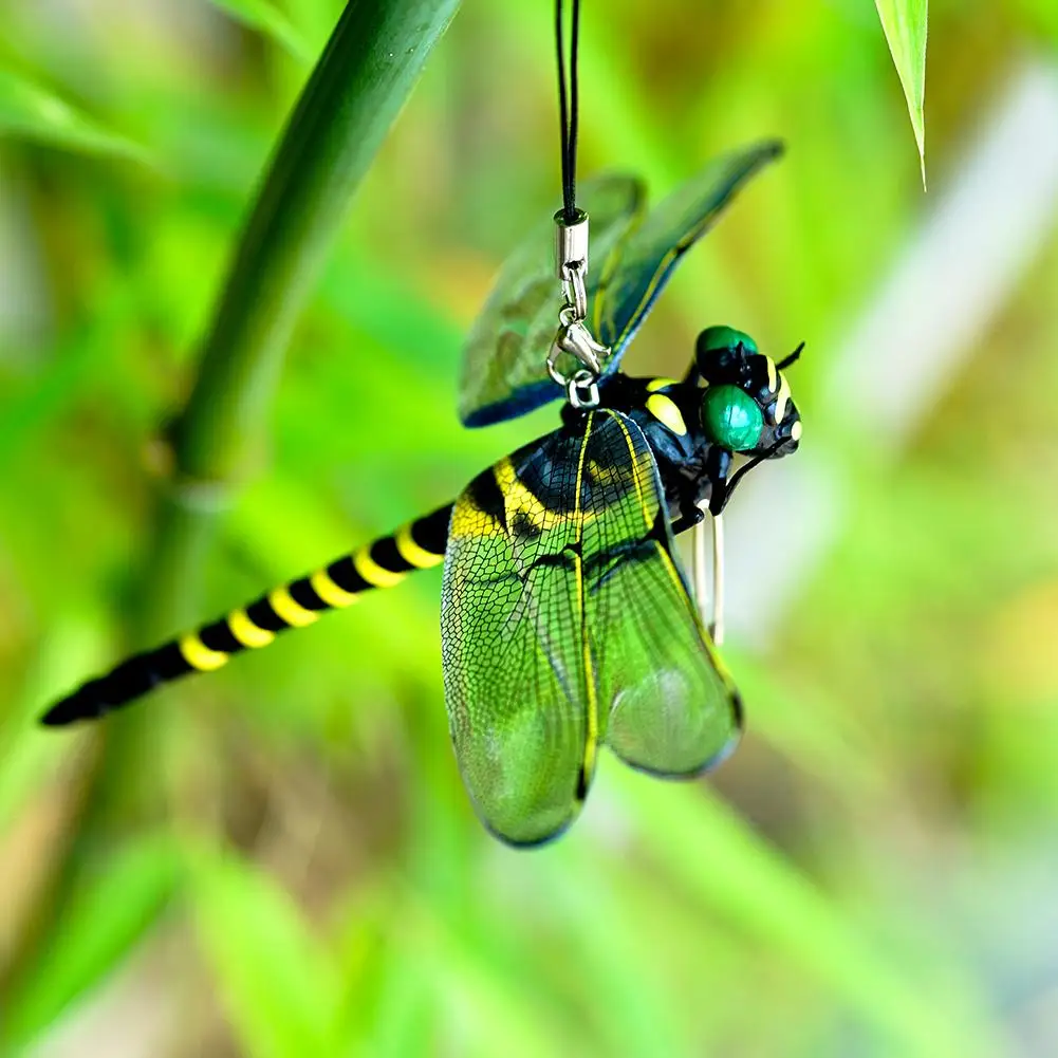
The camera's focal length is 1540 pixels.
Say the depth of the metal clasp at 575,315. 25 centimeters.
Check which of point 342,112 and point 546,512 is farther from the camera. Point 546,512.
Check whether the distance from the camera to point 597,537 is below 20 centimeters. No.
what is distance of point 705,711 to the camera 24 centimeters.
